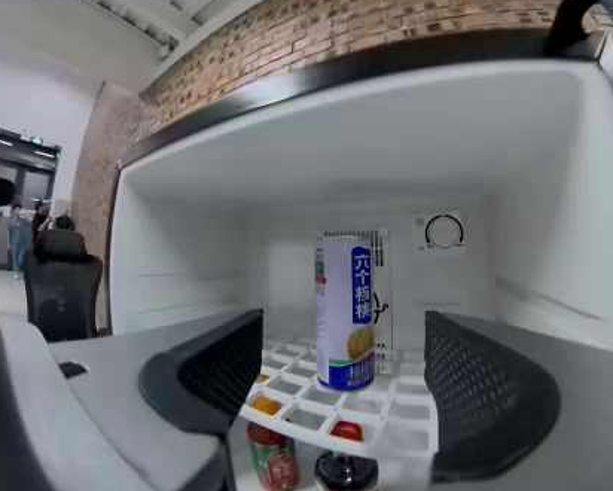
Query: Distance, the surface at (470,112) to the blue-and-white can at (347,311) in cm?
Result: 15.8 cm
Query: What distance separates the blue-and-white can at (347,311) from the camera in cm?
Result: 17.5 cm
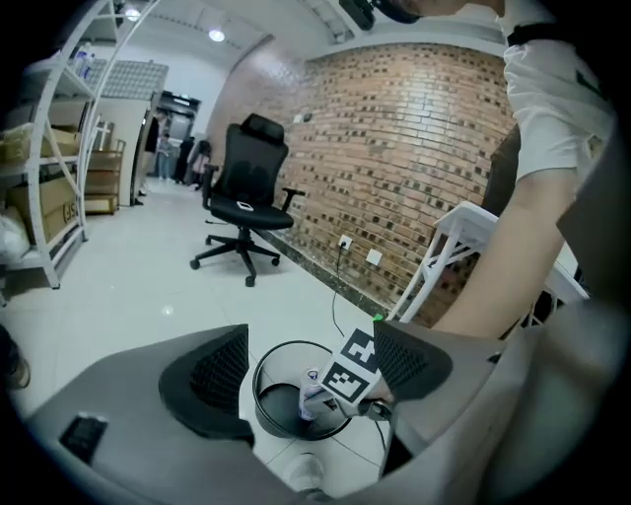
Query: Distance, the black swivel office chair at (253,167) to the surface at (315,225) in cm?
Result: 68.3 cm
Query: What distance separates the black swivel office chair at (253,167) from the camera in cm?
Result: 100.8 cm
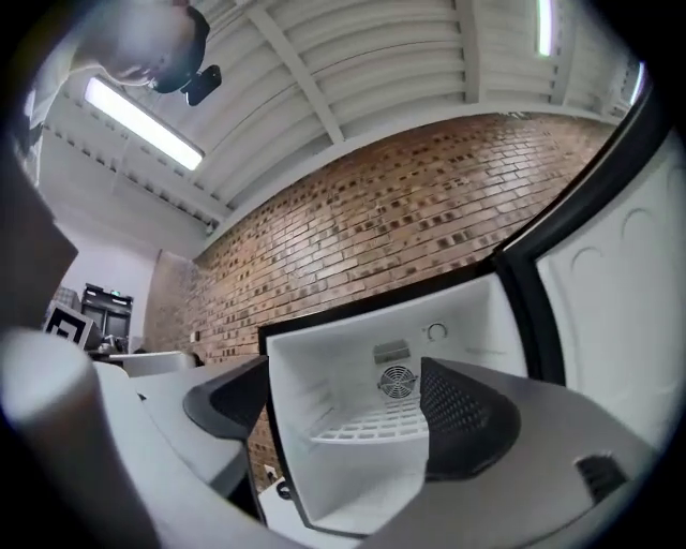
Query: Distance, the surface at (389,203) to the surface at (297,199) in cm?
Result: 71.8 cm
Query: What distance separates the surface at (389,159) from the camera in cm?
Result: 94.8 cm
